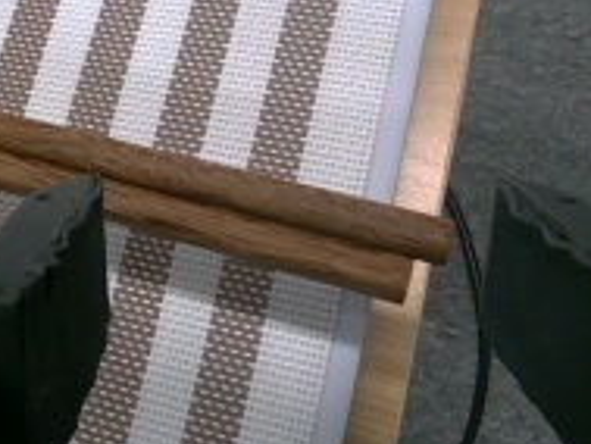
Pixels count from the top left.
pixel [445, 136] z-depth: 6.5 inches
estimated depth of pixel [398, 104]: 6.0 inches
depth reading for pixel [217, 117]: 6.1 inches
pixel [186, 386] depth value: 5.7 inches
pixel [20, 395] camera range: 2.7 inches
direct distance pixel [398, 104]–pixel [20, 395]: 4.2 inches
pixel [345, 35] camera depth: 6.1 inches
